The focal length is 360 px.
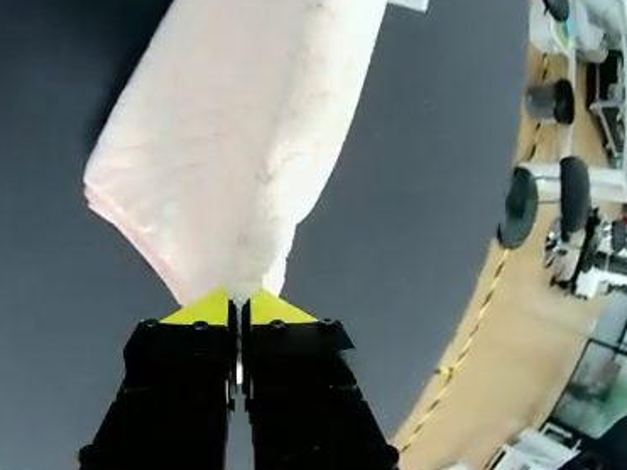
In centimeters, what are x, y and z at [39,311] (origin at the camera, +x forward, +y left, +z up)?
(22.4, 21.5, -7.6)

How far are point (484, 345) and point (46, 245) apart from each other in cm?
216.0

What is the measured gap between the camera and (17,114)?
0.601ft

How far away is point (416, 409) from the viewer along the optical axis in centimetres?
171.8

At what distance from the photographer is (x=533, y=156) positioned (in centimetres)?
169.2

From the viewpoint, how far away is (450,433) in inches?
79.39

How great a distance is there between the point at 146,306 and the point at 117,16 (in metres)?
0.235

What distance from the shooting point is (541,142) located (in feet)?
5.644

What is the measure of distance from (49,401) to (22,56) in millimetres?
308

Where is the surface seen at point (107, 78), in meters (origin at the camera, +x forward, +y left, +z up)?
(0.210, 0.149, 0.112)

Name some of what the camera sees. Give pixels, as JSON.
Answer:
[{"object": "towel", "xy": [269, 68]}]

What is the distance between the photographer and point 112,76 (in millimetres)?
212

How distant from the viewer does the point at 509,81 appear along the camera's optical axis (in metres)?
0.419

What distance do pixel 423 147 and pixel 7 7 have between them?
1.352 ft

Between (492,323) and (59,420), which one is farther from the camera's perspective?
(492,323)

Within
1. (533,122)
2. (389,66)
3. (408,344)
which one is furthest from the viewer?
(533,122)

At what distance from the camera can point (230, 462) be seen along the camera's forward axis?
1.139ft

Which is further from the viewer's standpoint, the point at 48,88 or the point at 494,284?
the point at 494,284
